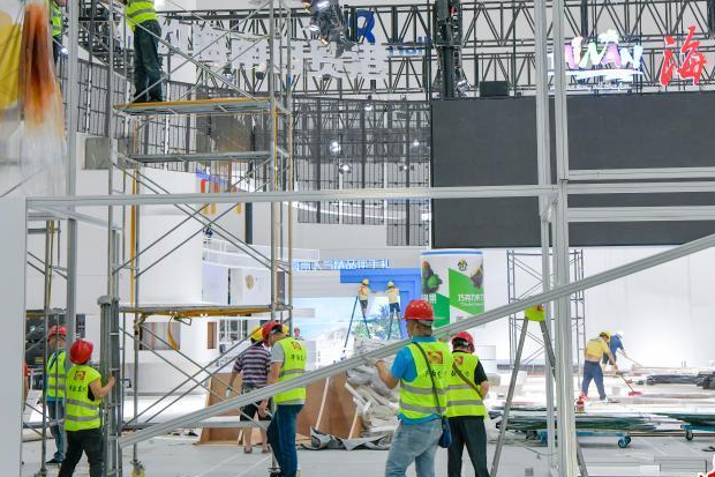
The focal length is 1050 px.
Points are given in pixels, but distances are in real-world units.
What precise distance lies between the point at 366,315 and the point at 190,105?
1894 cm

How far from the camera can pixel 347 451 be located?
579 inches

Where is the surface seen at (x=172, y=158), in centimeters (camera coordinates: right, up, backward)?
(-216, 93, -1223)

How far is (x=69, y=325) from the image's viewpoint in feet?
36.9

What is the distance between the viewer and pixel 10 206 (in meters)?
9.69

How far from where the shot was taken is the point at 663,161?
21730 millimetres

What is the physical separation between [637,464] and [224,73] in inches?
749

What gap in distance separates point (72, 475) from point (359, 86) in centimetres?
2512

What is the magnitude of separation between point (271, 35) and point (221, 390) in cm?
831

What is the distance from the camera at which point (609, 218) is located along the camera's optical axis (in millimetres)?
9271

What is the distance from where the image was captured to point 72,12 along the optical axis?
10.2 meters

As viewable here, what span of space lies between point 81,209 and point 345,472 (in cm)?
1134

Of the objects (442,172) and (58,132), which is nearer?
(58,132)

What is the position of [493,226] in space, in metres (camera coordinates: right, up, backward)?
(2.82, 0.24, -21.82)

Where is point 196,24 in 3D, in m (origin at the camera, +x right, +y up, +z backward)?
(-3.53, 4.68, -22.86)

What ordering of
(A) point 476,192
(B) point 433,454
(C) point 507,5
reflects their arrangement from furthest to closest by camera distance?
(C) point 507,5 → (A) point 476,192 → (B) point 433,454

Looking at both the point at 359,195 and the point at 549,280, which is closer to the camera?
the point at 359,195

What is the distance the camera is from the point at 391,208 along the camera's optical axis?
50948 millimetres

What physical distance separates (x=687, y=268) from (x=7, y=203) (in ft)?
88.0

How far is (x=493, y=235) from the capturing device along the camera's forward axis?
2182 centimetres

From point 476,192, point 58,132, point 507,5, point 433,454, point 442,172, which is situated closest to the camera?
point 433,454

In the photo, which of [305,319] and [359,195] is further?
[305,319]

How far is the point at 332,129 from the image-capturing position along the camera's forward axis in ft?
142
